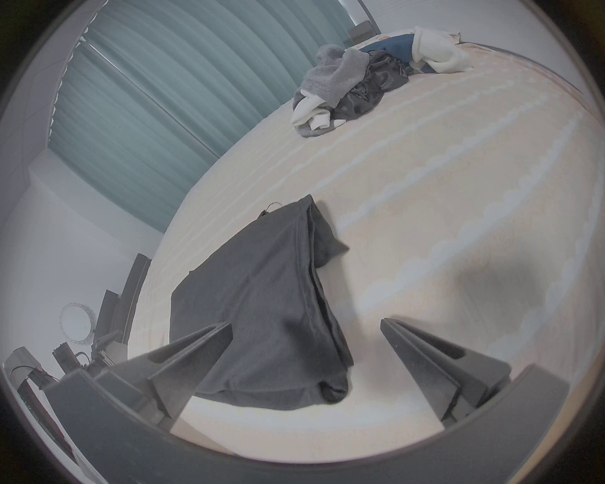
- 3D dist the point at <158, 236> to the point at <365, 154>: 2.845 metres
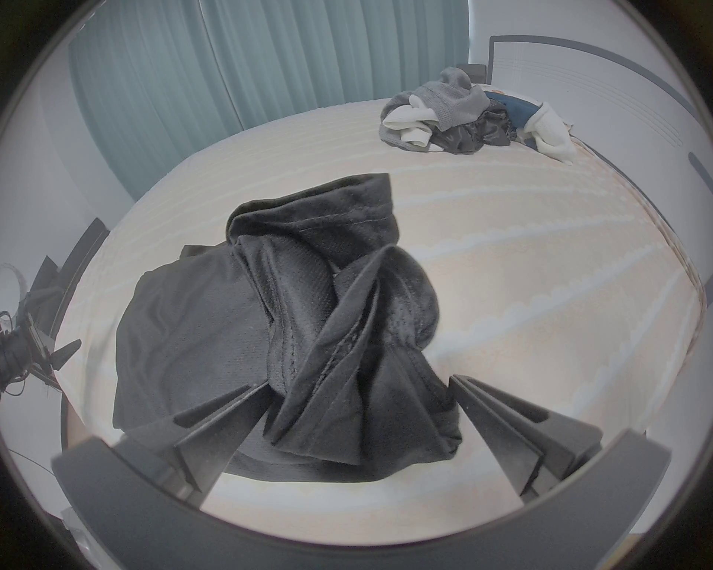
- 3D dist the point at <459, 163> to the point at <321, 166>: 0.217 metres
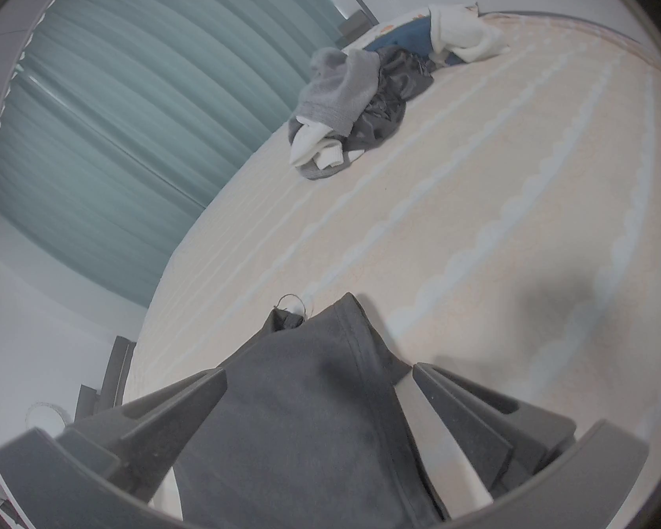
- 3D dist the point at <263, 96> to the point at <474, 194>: 1.504 metres
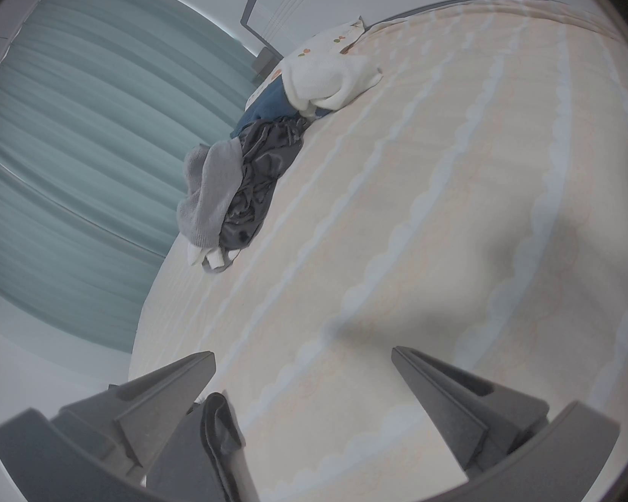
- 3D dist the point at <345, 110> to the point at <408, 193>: 0.227 metres
